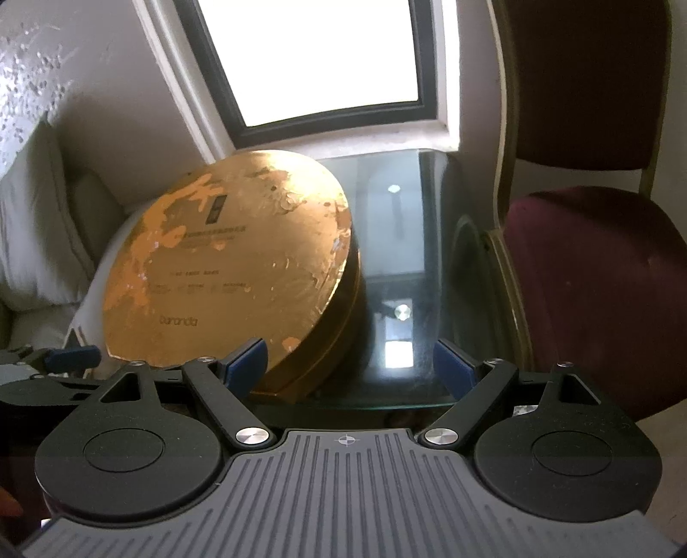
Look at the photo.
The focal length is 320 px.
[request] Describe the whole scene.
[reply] A large round gold box with a worn, peeling surface sits on a glossy glass-topped table below a bright window. A dark red upholstered chair is on the right, and pale cushions are on the left. A black and grey gripper with blue-tipped fingers fills the bottom of the view.
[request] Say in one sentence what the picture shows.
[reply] A robot gripper is in front of a glass-topped table holding a big round gold box, with a chair to the right and a window behind.
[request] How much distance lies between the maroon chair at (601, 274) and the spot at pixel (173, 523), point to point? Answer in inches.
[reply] 19.9
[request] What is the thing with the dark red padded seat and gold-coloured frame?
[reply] A chair
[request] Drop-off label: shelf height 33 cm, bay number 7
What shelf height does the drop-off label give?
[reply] 33 cm
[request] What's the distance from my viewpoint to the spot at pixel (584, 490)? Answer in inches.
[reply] 1.4
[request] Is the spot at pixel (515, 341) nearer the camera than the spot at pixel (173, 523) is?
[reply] No.
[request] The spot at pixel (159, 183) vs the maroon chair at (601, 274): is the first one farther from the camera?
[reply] Yes.
